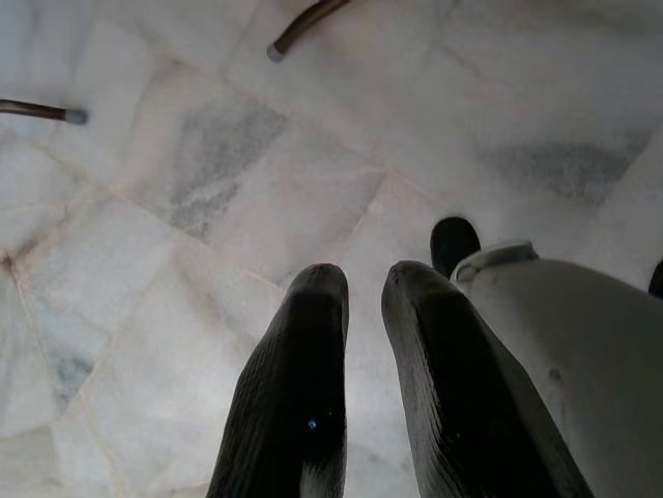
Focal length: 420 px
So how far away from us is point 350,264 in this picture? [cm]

66.9

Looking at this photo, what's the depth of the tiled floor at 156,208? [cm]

73.6

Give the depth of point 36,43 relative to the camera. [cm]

82.4

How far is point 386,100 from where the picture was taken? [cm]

65.1

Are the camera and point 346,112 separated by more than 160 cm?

No.

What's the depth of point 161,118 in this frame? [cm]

73.2

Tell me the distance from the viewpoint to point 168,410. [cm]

74.7

